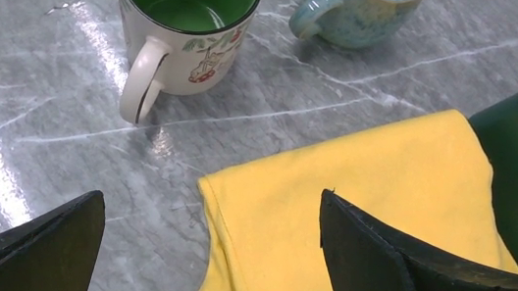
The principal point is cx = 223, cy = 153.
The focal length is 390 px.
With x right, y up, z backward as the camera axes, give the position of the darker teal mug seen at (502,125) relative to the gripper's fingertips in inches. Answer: (10.1, 1.7, -7.6)
